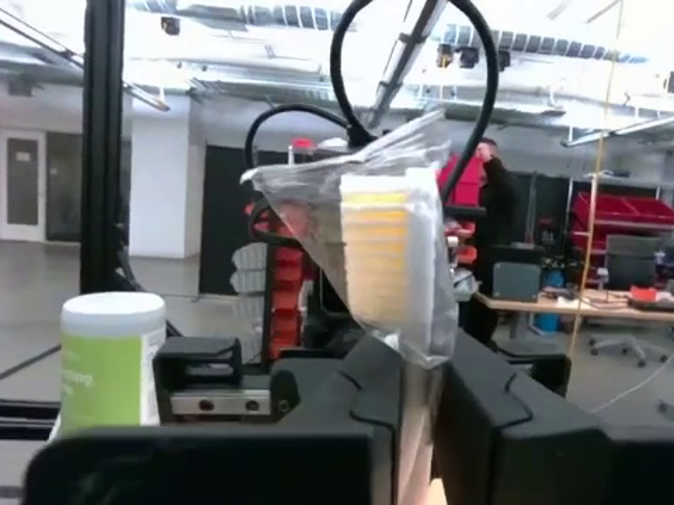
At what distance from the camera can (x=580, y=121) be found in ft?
14.753

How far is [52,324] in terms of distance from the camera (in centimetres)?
353.8

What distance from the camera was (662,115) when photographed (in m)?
4.424

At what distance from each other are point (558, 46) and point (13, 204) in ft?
17.579

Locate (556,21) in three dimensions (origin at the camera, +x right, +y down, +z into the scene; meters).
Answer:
(1.749, -1.837, 3.475)

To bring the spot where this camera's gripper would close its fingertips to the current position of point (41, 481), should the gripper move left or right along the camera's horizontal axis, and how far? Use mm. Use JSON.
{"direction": "left", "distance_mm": 40}

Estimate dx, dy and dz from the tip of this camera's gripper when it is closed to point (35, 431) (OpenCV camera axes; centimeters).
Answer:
(-41.4, 21.8, 51.0)

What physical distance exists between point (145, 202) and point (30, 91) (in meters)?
1.477

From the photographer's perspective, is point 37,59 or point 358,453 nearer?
point 358,453

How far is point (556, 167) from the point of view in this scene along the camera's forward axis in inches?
180.20

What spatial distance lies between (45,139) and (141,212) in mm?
1119

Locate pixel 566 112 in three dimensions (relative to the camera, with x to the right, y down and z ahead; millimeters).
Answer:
(2363, -1436, 4495)

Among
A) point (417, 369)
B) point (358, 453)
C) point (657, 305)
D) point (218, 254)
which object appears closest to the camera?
point (358, 453)

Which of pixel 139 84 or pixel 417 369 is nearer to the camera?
pixel 417 369

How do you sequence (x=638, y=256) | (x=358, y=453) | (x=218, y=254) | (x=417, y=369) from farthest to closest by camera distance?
1. (x=218, y=254)
2. (x=638, y=256)
3. (x=417, y=369)
4. (x=358, y=453)

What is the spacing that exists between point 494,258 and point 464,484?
2205 mm

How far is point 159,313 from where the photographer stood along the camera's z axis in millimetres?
536

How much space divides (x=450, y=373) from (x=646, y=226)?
471.2 centimetres

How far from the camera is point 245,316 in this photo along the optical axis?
2725 millimetres

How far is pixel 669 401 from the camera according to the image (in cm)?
277.2

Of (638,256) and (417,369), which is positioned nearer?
(417,369)

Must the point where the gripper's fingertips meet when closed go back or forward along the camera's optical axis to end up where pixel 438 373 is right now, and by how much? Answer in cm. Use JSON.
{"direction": "back", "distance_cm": 3.1}

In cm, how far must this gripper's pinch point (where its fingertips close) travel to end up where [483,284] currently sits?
225.3

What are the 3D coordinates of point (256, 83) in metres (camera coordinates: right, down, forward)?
(-0.825, -1.749, 4.744)

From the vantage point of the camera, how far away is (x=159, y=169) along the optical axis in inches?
194.16

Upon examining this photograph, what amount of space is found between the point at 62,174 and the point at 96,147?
4906 mm

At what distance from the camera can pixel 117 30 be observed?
56.7cm
